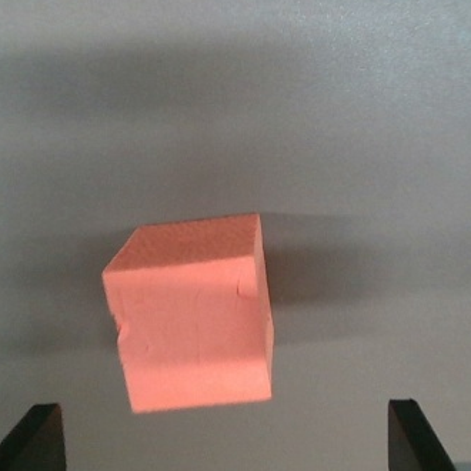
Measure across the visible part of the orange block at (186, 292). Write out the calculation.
Real size ~ 8.4 cm
Edge pixels: (179, 223), (199, 406)
Apparent size = sqrt((199 - 179)**2 + (406 - 223)**2) = 184 px
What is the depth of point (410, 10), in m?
0.24
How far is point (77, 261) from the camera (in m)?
0.28
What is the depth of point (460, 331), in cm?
28.7
